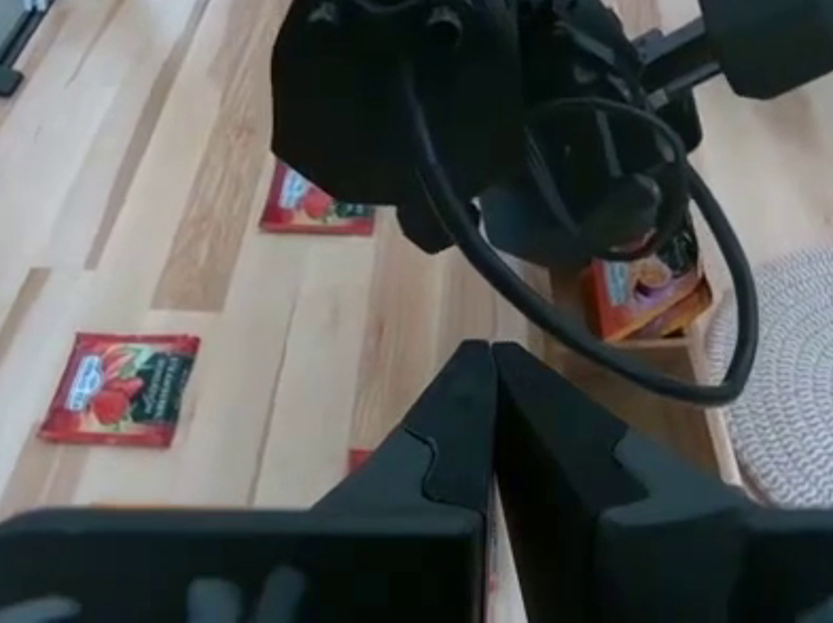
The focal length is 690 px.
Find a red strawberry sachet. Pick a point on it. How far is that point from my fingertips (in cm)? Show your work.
Where the fingertips would meet: pixel (488, 364), depth ~ 10.9 cm
Red strawberry sachet: pixel (128, 371), depth ~ 38.9 cm
Forward = object depth - fingertip depth = 38.9 - 10.9 = 28.0 cm
Right of the fingertips ~ -17.7 cm
Down from the fingertips ~ 5.2 cm
Total distance = sqrt(forward**2 + right**2 + down**2) = sqrt(28.0**2 + (-17.7)**2 + 5.2**2) = 33.5 cm
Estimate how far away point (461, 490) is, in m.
0.062
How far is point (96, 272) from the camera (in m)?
0.433
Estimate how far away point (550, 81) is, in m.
0.231
